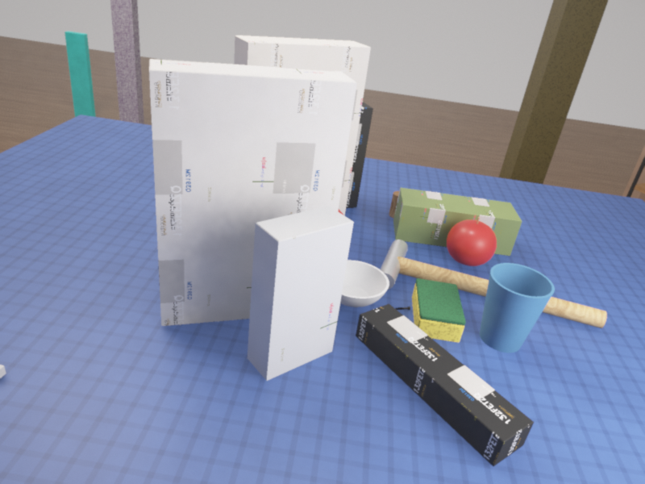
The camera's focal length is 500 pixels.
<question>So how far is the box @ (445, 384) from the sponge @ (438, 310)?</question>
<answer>about 13.2cm</answer>
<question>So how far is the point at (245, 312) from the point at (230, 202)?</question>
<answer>about 15.2cm</answer>
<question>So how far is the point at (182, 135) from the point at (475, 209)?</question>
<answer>about 52.5cm</answer>
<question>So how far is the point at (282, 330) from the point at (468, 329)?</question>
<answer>about 27.5cm</answer>
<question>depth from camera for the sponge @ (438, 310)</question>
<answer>about 63.2cm</answer>
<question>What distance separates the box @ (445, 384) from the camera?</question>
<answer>about 51.6cm</answer>
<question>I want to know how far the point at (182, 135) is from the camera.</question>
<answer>about 49.0cm</answer>
